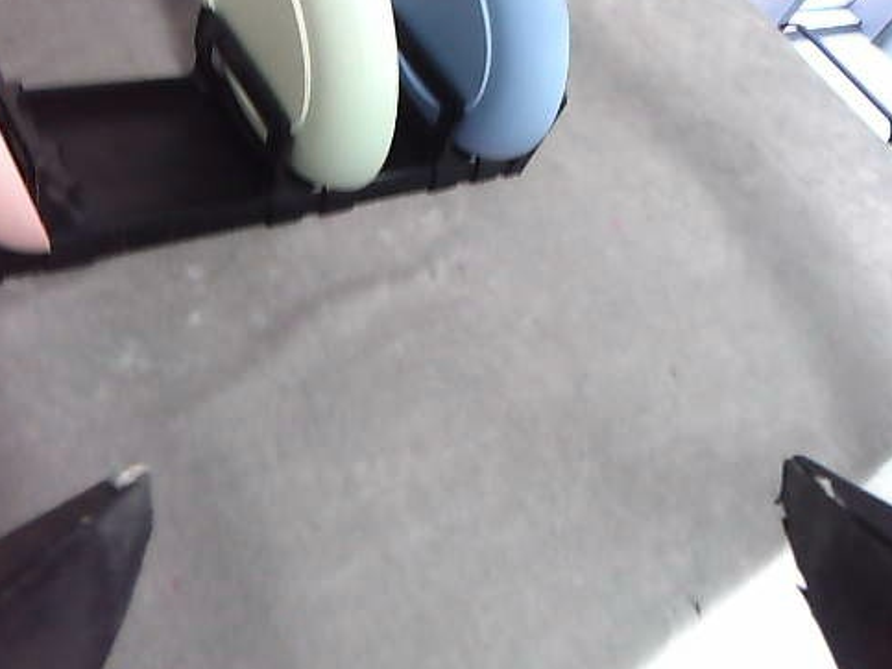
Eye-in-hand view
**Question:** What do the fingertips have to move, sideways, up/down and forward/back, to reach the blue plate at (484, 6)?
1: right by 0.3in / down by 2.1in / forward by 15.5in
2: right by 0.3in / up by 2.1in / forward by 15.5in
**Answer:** 2: right by 0.3in / up by 2.1in / forward by 15.5in

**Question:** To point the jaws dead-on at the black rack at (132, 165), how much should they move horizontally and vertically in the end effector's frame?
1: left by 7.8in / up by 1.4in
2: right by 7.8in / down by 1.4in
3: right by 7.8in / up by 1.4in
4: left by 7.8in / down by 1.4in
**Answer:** 4: left by 7.8in / down by 1.4in

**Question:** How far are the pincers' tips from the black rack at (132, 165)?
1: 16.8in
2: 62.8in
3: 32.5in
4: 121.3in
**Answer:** 1: 16.8in

